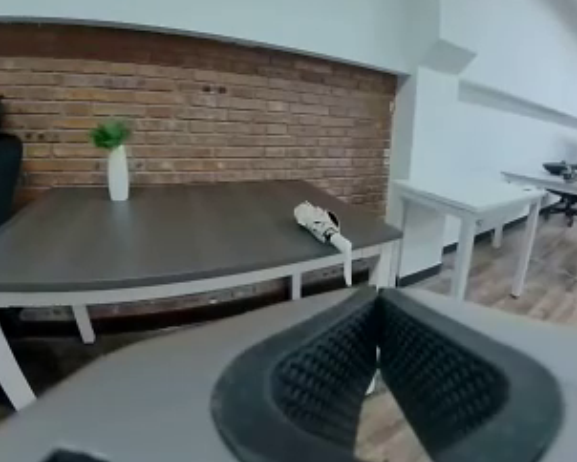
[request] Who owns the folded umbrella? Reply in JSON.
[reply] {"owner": null, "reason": "can't tell from the photo"}
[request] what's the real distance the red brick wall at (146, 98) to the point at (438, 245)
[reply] 2.03 m
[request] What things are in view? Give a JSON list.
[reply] ["dark-topped table", "white vase", "green plant", "folded white umbrella", "brick wall", "white walls", "white tables", "black chairs", "wood-look floor", "black gripper fingers"]
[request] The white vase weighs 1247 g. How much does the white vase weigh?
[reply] 1247 g
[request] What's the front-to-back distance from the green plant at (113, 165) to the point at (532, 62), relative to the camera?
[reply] 0.85 m
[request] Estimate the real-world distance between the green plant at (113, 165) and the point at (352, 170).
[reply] 1.25 m
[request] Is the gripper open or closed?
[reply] The gripper's fingertips are together, so it looks closed.
